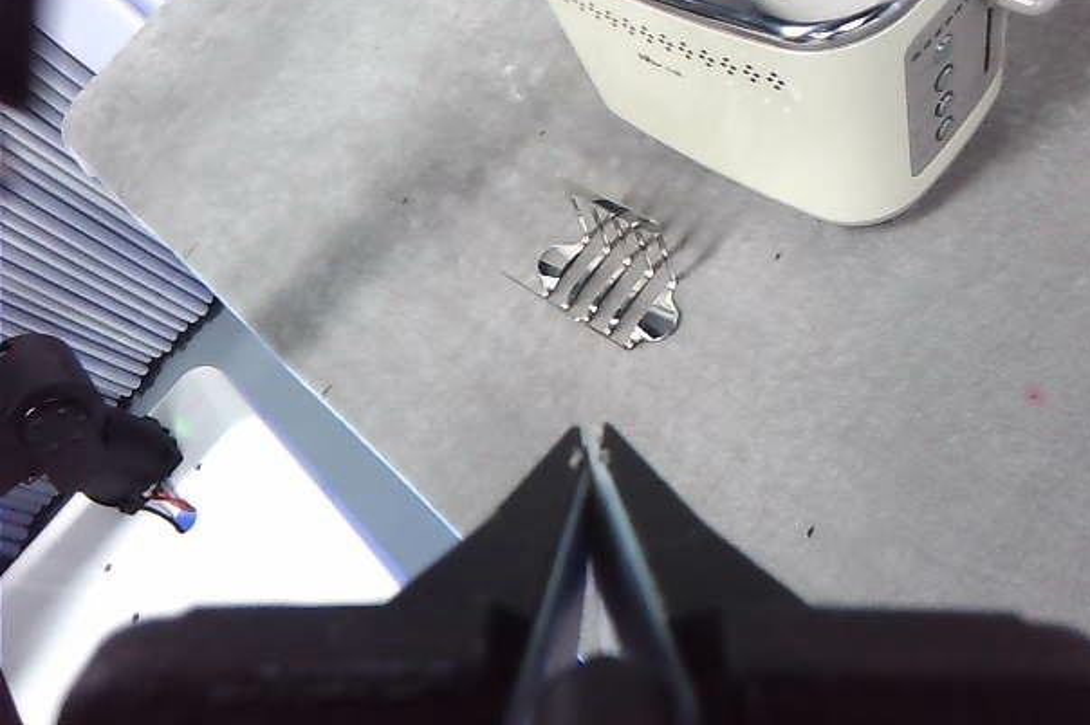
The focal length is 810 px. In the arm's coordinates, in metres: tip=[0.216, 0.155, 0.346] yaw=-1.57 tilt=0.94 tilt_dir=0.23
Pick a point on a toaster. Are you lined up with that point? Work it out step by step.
Toaster: pixel (827, 76)
Where the gripper would land if lowered straight down: (796, 687)
Offset right in the image ≈ 0.055 m
Offset up in the image ≈ 0.227 m
Image right, in the arm's axes = (cos(yaw), sin(yaw)) = (cos(-1.57), sin(-1.57)) = (0.001, -1.000)
Image up, in the arm's axes = (-sin(yaw), cos(yaw)) = (1.000, 0.001)
Move = offset right * image right + offset up * image up = 0.055 * (0.001, -1.000) + 0.227 * (1.000, 0.001) = (0.227, -0.055) m
New position = tip + move = (0.216, 0.155) + (0.227, -0.055) = (0.443, 0.100) m
Distance to move = sqrt(0.227^2 + (-0.055)^2) = 0.234 m
Lined up (within 0.02 m)? 0.234 >= 0.02, so no
